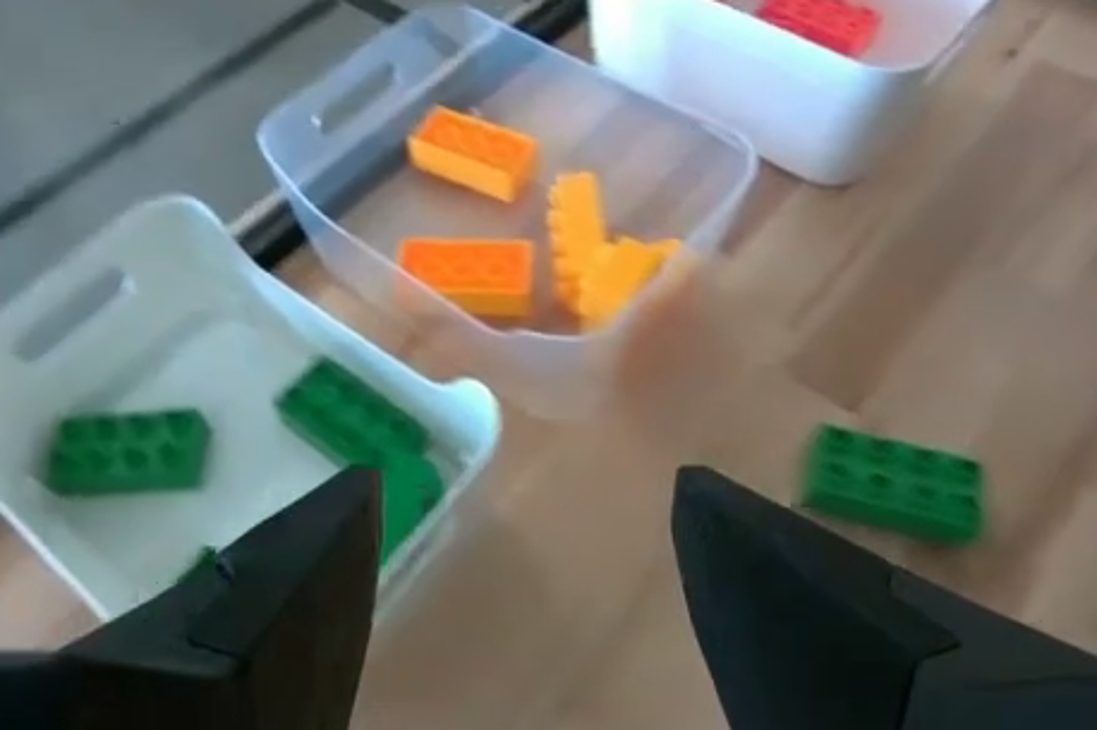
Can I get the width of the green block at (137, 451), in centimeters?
3.5 centimeters.
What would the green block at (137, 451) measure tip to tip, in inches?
2.7 inches.
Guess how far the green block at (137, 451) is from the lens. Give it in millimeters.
344 millimeters.
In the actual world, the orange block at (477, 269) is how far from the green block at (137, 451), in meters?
0.177 meters.
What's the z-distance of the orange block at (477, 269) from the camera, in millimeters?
379 millimeters.
